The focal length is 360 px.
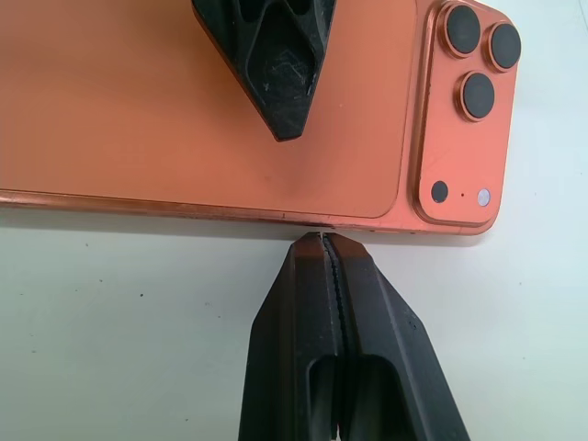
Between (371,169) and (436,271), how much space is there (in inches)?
1.64

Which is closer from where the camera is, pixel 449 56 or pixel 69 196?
pixel 69 196

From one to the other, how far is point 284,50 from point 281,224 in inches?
1.65

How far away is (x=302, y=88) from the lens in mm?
78

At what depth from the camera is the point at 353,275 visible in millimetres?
70

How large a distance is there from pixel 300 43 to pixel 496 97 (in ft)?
0.25

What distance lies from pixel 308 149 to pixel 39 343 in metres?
0.08

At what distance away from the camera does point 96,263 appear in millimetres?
87

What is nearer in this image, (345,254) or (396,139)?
(345,254)

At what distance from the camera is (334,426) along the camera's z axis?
0.202 ft

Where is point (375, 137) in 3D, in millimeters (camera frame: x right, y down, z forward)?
(25, -24, 103)

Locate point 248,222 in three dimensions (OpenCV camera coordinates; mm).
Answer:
(-11, 1, 98)

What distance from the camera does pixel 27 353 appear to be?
0.08 m

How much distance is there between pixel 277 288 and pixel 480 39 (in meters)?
0.10

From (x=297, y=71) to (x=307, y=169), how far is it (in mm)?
25

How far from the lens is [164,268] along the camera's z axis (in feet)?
0.30

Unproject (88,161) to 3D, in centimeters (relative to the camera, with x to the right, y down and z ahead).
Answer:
(-4.3, -1.3, 7.7)

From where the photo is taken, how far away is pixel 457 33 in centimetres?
10.4

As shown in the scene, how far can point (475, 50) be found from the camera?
10.8cm

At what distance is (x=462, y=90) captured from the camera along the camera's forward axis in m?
0.11

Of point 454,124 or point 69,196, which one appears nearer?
point 69,196
